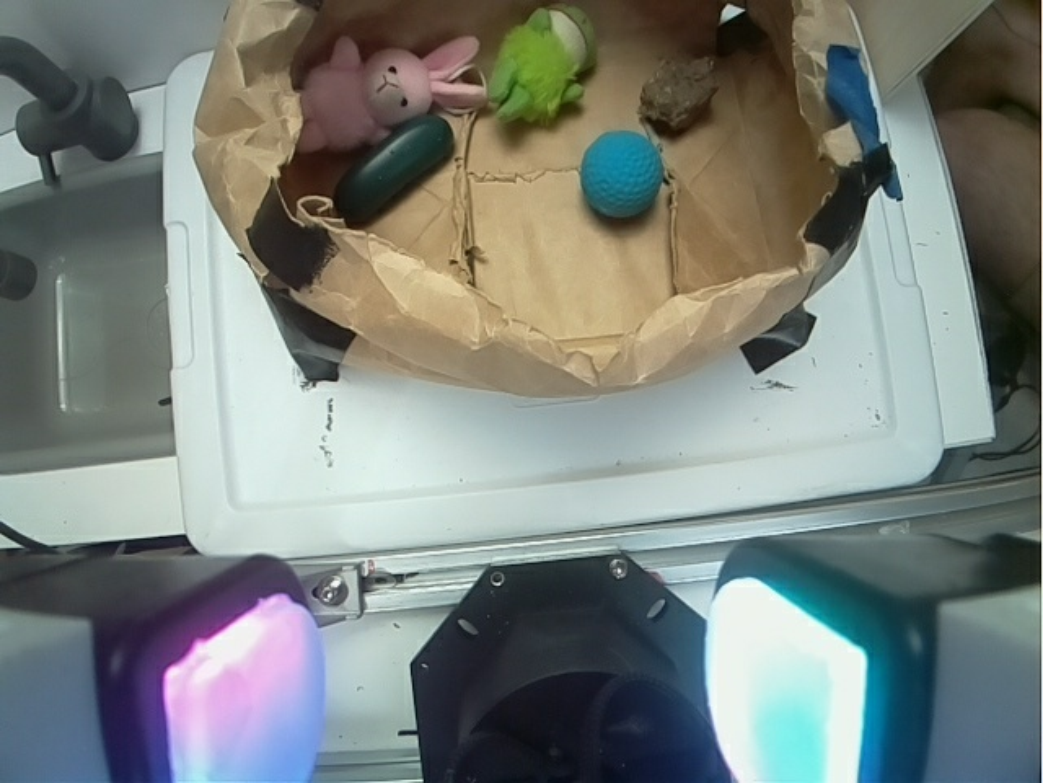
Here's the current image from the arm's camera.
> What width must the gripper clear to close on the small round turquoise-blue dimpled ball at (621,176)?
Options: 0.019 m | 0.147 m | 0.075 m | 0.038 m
0.038 m
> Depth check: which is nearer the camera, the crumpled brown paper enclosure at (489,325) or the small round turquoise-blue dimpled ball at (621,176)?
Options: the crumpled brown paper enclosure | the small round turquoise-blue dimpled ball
the crumpled brown paper enclosure
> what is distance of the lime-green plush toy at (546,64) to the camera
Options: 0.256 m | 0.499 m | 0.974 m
0.256 m
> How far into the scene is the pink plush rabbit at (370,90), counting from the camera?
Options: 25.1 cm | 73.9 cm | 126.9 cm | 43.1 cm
25.1 cm
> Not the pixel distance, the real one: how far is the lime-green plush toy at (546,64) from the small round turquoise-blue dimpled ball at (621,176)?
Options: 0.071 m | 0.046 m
0.071 m
